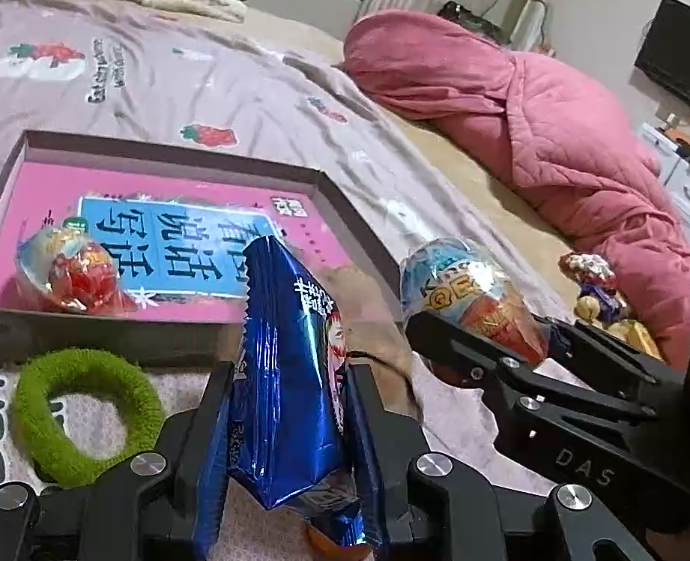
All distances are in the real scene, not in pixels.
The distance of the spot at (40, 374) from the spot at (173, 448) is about 14.8 cm.
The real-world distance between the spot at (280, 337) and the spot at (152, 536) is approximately 5.6 cm.
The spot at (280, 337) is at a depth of 10.7 cm.
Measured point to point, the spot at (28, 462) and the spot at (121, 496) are 15.0 cm apart.
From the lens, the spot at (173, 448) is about 7.9 cm away.
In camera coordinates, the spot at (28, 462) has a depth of 16.0 cm.
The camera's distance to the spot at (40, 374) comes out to 17.9 cm.
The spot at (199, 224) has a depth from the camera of 35.9 cm.
